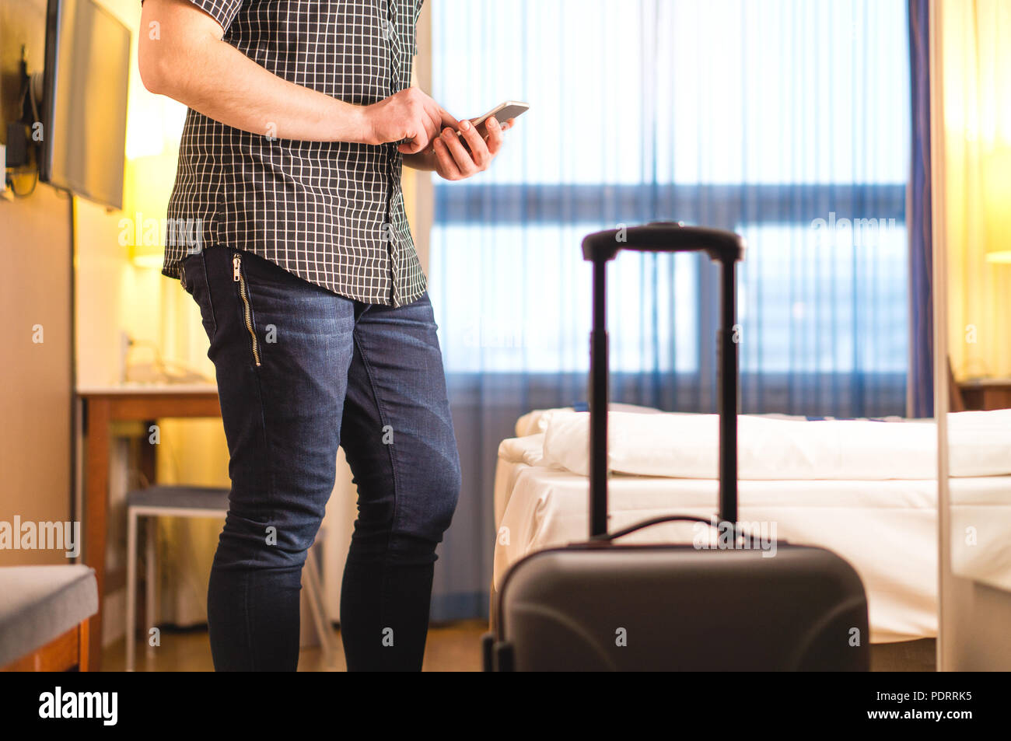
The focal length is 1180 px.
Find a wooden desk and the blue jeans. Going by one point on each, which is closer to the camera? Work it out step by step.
Wooden desk: at (99, 459), depth ≈ 264.6 cm
Blue jeans: at (292, 458), depth ≈ 156.6 cm
Compare the depths: 156.6 < 264.6
Closer: blue jeans
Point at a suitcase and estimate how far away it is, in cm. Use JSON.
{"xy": [668, 578], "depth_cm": 136.5}
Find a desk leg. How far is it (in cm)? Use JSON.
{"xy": [96, 515], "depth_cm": 262.9}
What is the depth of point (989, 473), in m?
1.49
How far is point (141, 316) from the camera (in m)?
3.19
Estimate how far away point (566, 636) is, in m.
1.36
